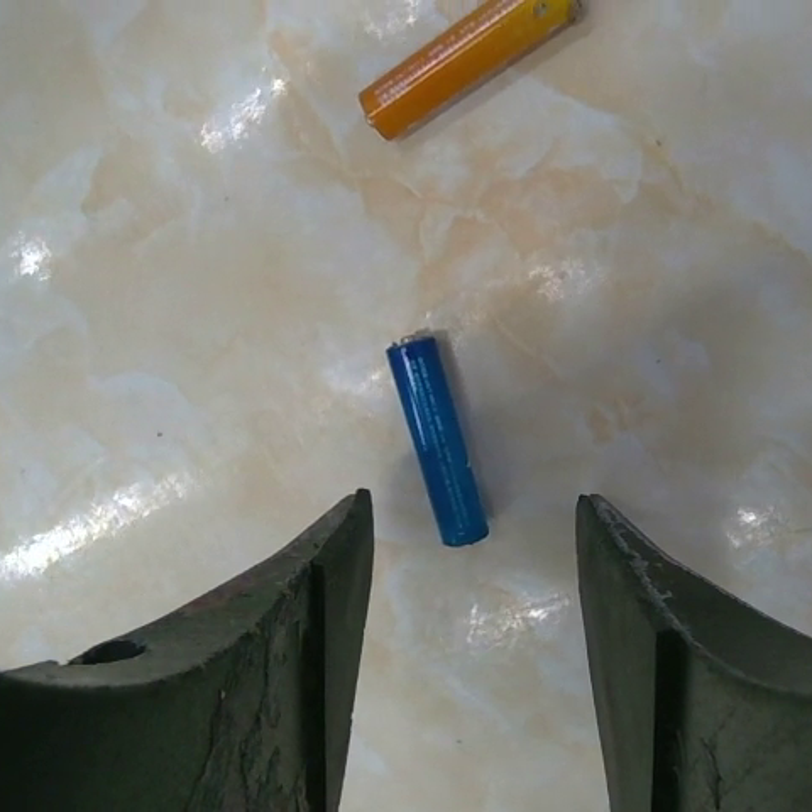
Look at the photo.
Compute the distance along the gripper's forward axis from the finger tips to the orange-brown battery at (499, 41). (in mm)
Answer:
53 mm or so.
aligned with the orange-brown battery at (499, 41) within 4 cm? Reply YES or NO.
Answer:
NO
